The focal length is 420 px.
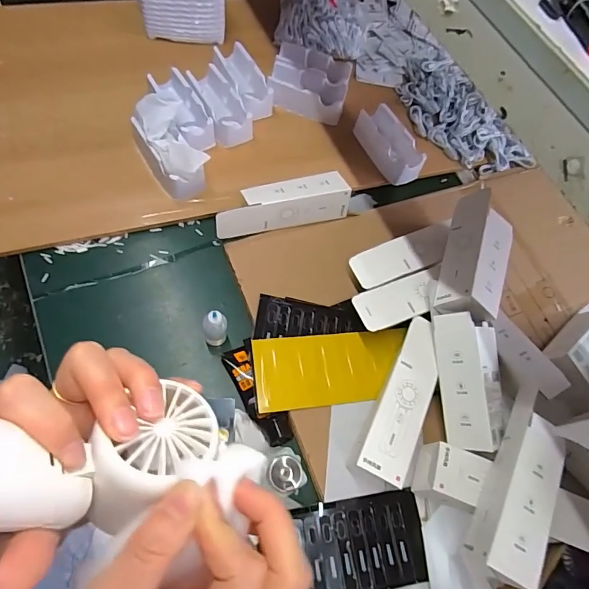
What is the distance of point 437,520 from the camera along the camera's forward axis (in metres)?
0.562

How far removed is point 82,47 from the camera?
82.9 centimetres

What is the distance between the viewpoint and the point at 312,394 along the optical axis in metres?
0.620

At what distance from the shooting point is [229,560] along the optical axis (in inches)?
6.24

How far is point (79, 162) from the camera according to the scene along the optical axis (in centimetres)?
72.6

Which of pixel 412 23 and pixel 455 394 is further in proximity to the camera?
pixel 412 23

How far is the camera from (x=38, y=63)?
804 millimetres

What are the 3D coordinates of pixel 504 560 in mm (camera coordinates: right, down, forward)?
(230, 291, 459)

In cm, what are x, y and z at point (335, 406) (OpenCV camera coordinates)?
(6.1, 16.5, 61.8)

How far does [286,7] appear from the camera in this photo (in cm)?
93.0

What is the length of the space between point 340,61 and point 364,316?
0.646 m

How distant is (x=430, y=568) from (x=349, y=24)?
1046 mm

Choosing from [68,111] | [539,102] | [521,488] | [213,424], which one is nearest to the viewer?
[213,424]

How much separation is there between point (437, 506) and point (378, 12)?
1115mm

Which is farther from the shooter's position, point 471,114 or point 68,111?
point 471,114

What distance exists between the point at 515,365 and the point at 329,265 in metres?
0.321

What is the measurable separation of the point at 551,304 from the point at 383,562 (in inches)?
21.08

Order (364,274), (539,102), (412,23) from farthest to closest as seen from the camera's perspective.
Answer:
(412,23), (364,274), (539,102)

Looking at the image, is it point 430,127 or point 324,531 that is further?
point 430,127

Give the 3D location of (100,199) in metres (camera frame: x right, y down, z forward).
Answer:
(-0.331, -0.162, 0.713)

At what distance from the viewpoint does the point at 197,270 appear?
70.9cm

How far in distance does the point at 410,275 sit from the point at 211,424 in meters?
0.533

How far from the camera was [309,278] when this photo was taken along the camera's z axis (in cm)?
69.8
